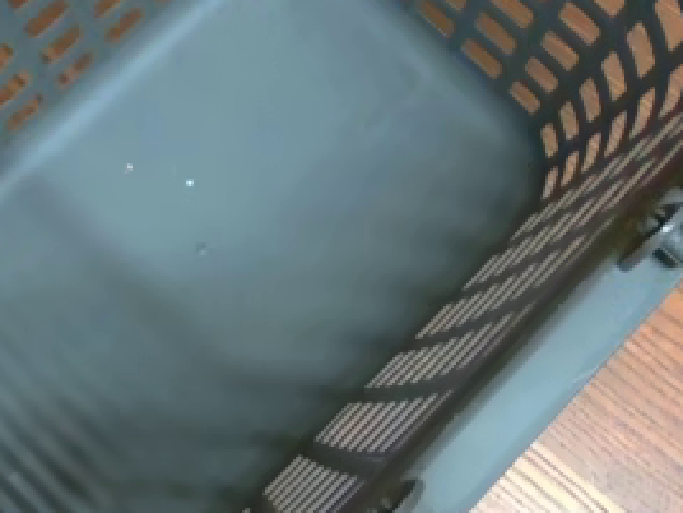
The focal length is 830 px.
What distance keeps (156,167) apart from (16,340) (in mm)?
123

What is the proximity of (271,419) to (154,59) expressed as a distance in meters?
0.217

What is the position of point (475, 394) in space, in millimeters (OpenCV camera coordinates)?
(32, 33, 199)

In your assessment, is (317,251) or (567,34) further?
(317,251)

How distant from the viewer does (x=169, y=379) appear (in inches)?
17.26

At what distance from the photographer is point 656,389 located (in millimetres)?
482

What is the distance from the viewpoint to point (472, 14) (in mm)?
449

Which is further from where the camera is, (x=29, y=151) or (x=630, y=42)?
(x=29, y=151)

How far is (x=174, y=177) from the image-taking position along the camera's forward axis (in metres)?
0.466

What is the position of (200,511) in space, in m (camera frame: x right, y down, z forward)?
(-0.075, 0.134, 0.422)

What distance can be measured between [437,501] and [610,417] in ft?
1.044

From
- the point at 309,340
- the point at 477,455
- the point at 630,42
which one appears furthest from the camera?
the point at 309,340

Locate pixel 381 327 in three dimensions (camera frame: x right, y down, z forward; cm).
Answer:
(2.1, 3.9, 45.4)

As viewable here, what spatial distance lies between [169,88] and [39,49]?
8.5 centimetres

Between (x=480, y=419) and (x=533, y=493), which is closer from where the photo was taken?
(x=480, y=419)

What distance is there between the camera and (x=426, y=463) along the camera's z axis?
0.190m

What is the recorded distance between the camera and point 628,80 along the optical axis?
1.245ft

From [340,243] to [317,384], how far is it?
79mm

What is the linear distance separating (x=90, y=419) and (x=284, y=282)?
0.128 metres

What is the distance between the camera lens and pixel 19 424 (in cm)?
42.3

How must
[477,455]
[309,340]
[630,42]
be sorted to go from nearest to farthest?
[477,455], [630,42], [309,340]

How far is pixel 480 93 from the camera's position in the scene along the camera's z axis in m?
0.489

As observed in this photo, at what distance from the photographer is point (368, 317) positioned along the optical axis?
0.455m
